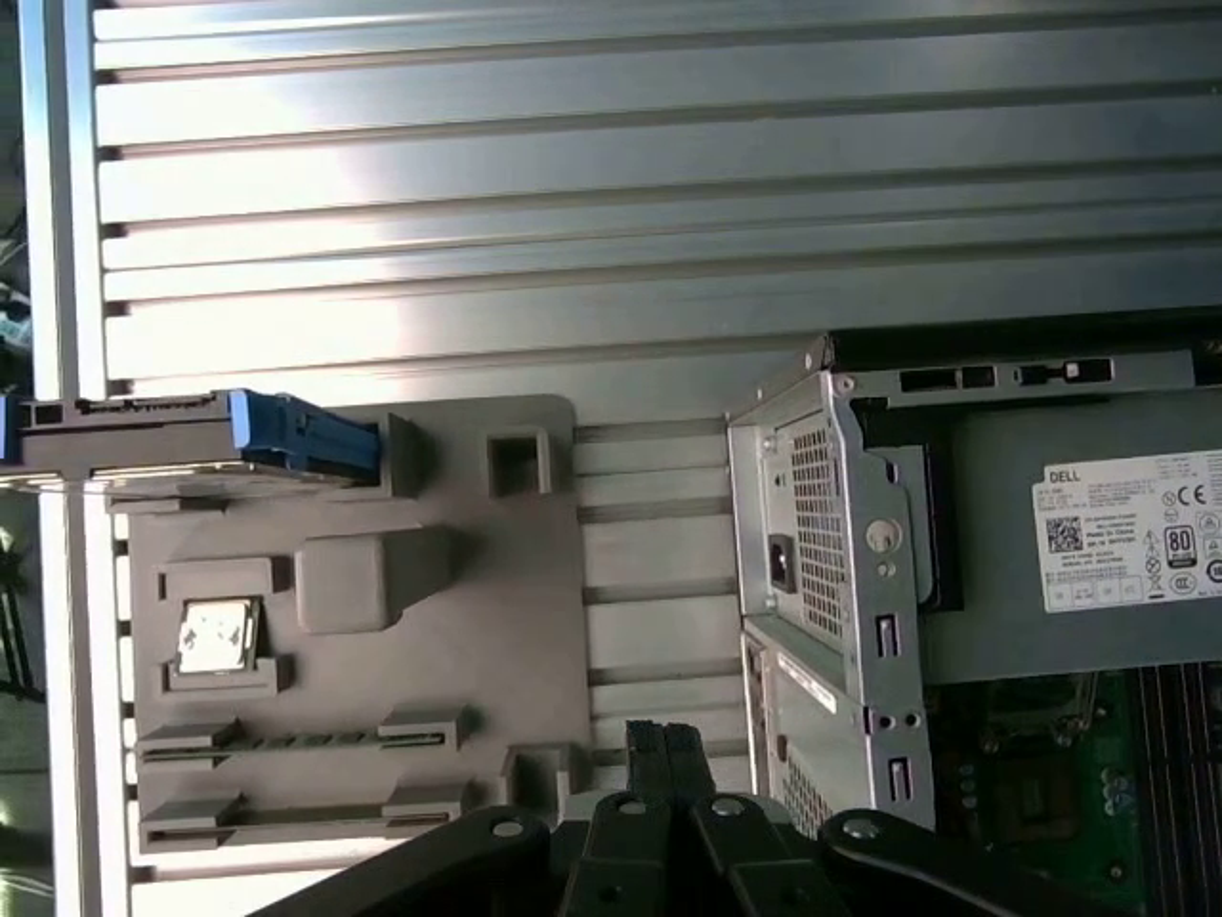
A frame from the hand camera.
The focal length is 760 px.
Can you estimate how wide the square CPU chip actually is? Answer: 1.4 inches, roughly.
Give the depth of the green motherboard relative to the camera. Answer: 13.9 inches.
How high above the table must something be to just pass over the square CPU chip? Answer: It reaches 0.7 inches.
